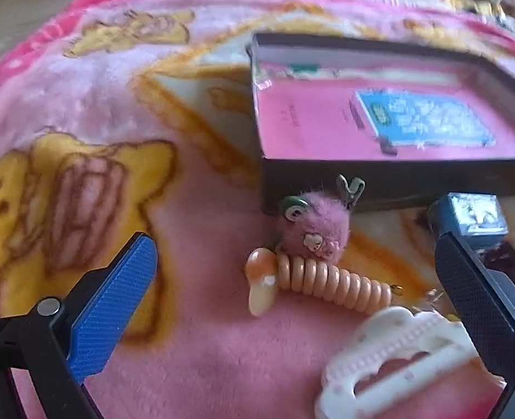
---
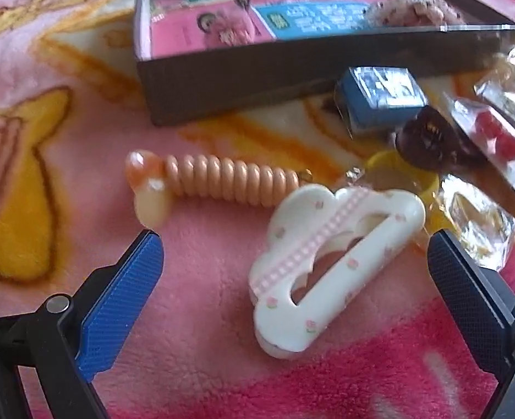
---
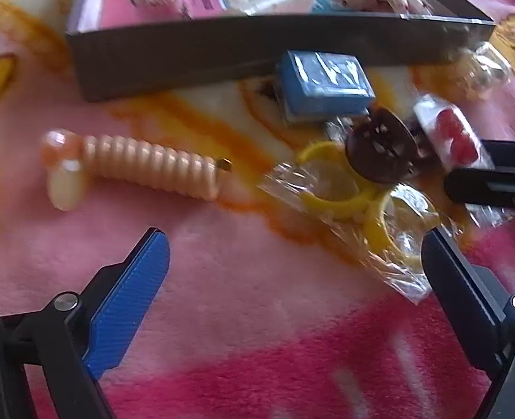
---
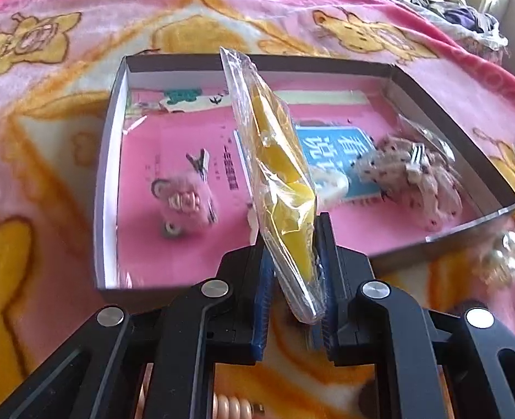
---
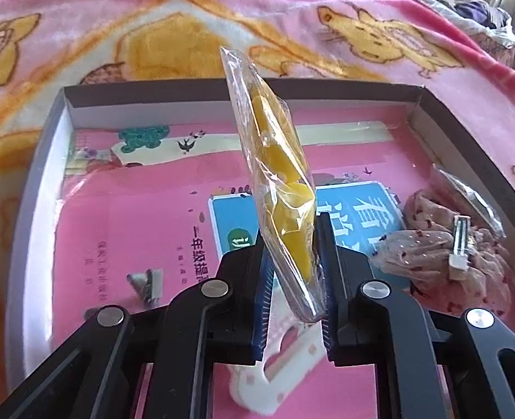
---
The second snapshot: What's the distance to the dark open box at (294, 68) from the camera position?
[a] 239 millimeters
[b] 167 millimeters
b
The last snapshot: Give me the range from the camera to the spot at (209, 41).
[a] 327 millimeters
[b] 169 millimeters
a
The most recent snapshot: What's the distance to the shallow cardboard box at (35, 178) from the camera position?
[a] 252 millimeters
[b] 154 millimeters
b
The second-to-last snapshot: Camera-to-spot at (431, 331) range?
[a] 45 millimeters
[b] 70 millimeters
b
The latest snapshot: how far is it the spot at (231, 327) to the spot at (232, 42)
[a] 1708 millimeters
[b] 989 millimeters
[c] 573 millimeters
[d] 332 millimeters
d
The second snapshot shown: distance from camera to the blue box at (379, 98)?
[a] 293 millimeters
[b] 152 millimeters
b
